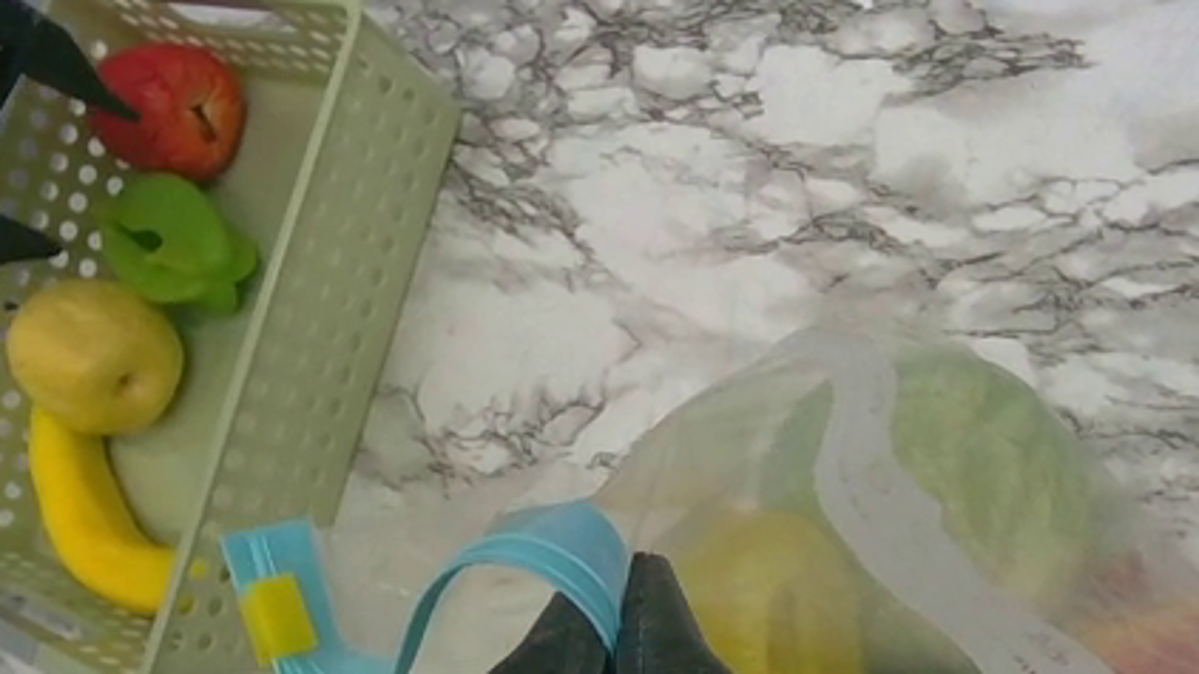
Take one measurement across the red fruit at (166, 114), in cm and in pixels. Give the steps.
Actual size ≈ 5.9 cm
Edges: (155, 169), (181, 46)
Size in pixels = √((181 − 155)² + (169 − 46)²) = 126 px
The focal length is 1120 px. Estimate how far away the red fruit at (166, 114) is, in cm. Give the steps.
Depth = focal length × actual size / size in pixels = 1120 × 5.9 / 126 = 52.4 cm
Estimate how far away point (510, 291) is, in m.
0.477
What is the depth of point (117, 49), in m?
0.551
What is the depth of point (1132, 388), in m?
0.362
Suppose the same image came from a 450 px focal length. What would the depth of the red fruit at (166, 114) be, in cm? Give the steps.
Depth = focal length × actual size / size in pixels = 450 × 5.9 / 126 = 21.1 cm
